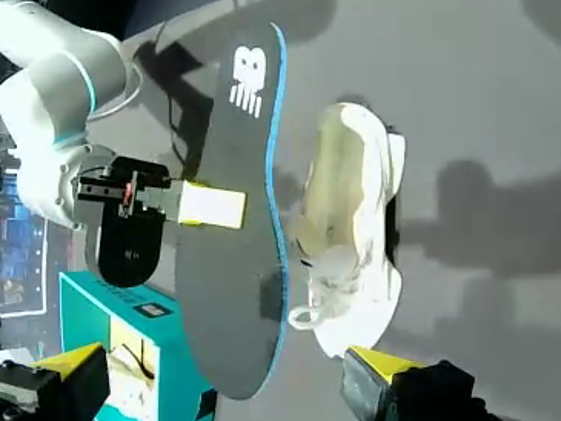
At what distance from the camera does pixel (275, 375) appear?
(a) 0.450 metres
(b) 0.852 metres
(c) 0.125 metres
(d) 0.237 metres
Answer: (a)
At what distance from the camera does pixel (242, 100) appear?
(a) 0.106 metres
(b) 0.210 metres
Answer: (b)
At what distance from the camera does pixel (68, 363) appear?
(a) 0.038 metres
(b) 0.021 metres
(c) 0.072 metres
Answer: (c)
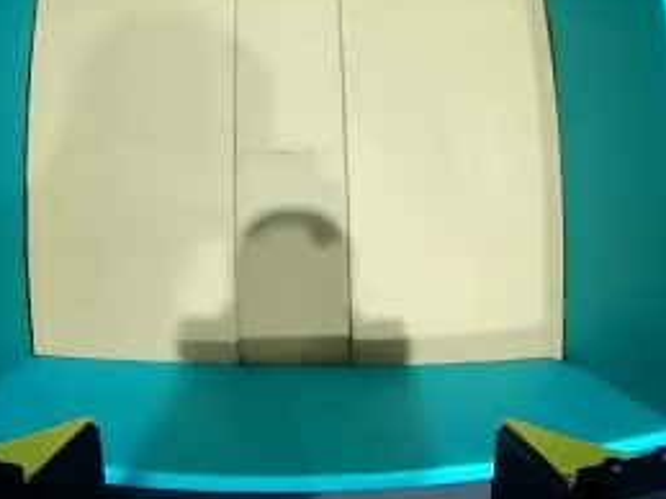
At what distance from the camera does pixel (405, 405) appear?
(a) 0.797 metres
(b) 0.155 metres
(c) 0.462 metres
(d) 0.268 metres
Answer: (d)
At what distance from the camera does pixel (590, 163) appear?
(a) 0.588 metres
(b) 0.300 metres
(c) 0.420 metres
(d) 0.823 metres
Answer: (b)
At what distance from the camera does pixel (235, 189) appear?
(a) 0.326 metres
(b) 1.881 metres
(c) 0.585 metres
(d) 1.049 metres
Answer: (a)
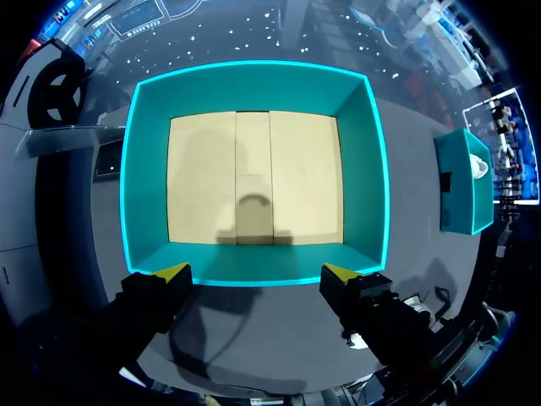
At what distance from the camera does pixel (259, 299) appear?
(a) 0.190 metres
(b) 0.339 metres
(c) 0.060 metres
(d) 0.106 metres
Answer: (b)
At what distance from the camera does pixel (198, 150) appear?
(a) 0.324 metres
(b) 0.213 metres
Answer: (a)
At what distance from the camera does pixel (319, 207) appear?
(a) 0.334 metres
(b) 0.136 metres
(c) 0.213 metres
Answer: (a)
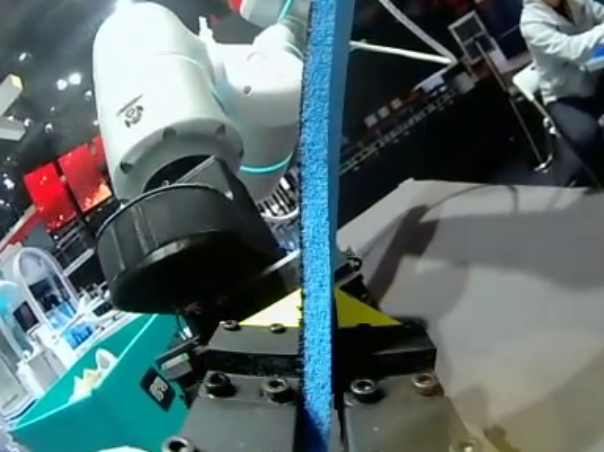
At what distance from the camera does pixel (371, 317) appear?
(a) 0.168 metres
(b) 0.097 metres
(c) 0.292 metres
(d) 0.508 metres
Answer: (b)
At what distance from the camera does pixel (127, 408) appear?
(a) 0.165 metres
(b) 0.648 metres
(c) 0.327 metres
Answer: (c)
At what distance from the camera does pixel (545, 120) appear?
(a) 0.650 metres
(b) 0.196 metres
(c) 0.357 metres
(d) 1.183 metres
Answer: (d)
